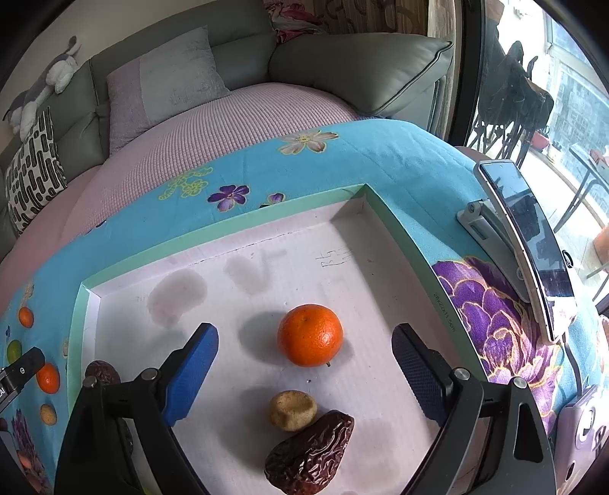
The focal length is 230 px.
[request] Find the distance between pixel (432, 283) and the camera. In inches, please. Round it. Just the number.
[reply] 5
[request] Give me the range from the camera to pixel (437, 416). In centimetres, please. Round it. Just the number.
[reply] 6
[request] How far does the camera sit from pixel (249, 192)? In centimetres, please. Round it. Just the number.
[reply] 24
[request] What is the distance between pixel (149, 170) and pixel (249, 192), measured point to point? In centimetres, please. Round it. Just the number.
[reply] 25
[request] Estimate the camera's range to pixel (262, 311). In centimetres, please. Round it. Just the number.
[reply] 16
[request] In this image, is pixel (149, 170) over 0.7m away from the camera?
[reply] no
